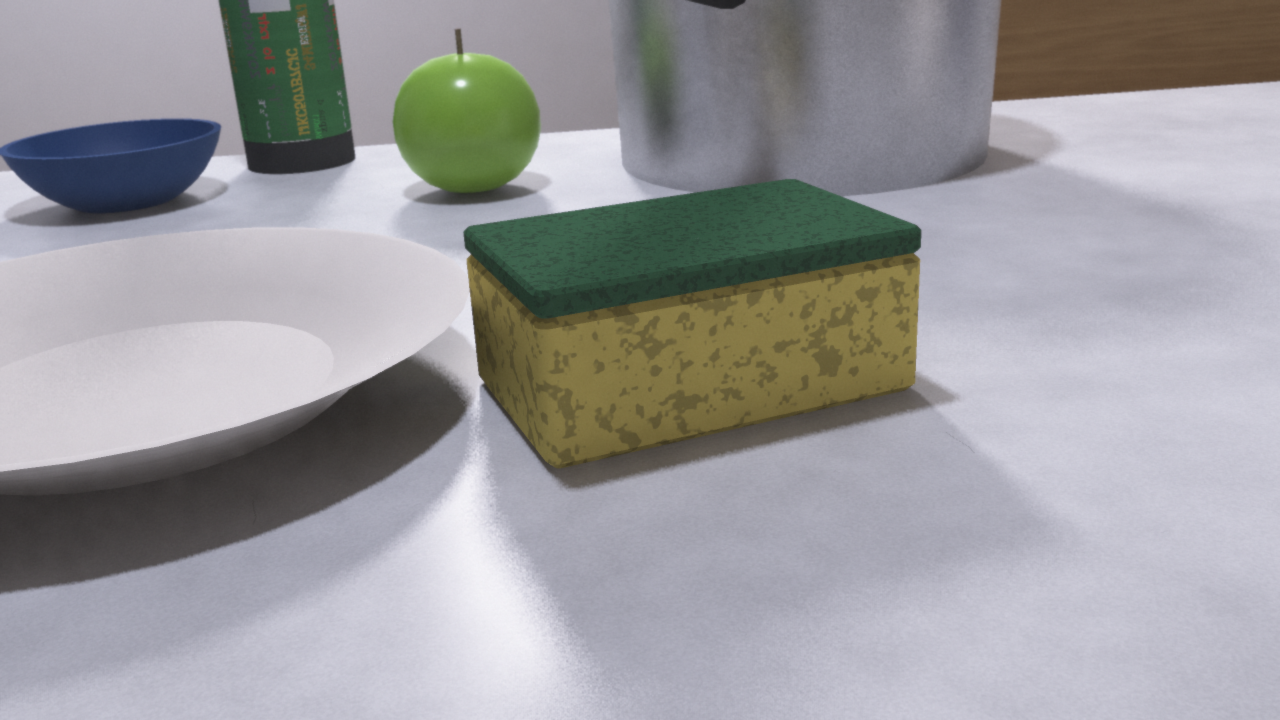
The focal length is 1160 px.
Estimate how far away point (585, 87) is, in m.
3.834
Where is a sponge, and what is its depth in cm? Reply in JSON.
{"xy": [690, 314], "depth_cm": 24.8}
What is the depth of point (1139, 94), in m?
0.638
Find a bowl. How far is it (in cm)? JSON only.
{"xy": [115, 172], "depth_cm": 46.9}
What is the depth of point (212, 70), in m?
3.065
